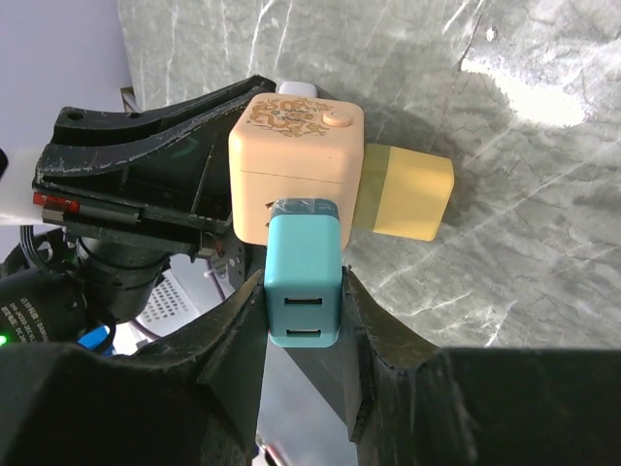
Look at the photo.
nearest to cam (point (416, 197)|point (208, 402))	Point (208, 402).
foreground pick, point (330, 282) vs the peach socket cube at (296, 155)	Point (330, 282).
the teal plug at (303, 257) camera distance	5 inches.
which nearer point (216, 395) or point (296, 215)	Point (216, 395).
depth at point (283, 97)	7 inches.
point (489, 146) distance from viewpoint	7 inches.
